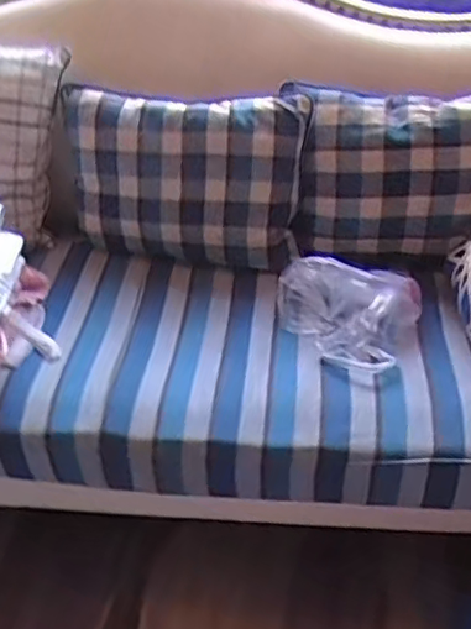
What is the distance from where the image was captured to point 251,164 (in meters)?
1.339

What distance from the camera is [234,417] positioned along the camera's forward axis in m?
1.198

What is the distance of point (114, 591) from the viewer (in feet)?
4.296

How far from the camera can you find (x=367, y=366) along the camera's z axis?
47.98 inches

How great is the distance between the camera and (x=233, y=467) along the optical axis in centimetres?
119.9

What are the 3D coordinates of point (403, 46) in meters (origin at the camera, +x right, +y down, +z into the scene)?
(0.323, -0.514, 1.398)

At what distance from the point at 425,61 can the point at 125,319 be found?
786 millimetres

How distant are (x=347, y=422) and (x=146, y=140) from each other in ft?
2.101

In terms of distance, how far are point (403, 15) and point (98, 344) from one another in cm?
84.5

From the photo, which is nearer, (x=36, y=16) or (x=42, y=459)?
(x=42, y=459)

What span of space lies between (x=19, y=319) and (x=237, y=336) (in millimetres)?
389

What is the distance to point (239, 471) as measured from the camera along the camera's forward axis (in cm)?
120.4

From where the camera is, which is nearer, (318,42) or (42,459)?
(42,459)

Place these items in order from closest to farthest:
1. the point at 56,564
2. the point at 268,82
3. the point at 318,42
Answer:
the point at 56,564 → the point at 318,42 → the point at 268,82

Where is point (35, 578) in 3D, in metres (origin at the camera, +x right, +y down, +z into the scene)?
(-0.362, 0.478, 1.287)

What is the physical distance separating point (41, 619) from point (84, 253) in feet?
2.228

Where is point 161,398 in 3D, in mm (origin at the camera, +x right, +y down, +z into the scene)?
(-126, 143, 1220)

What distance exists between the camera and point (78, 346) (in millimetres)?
1293

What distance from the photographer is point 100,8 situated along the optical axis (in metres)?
1.480

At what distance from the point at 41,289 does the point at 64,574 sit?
536 mm

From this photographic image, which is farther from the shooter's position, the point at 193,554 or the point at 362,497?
the point at 193,554

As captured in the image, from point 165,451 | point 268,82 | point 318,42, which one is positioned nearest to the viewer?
point 165,451

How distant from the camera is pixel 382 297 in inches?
50.13
